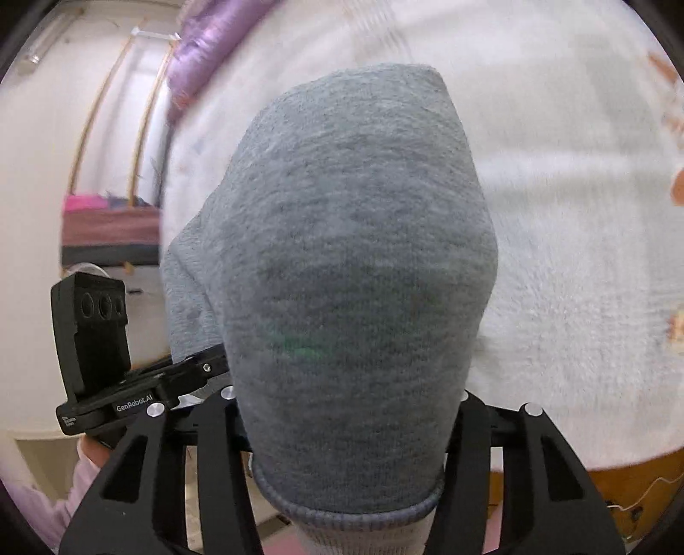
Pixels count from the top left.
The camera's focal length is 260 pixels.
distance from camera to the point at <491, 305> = 193 mm
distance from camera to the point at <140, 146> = 1284 mm
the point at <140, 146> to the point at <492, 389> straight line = 2170 mm
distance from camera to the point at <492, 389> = 195 mm
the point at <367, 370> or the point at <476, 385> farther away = the point at <476, 385>
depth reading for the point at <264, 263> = 52 mm
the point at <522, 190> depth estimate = 169 mm
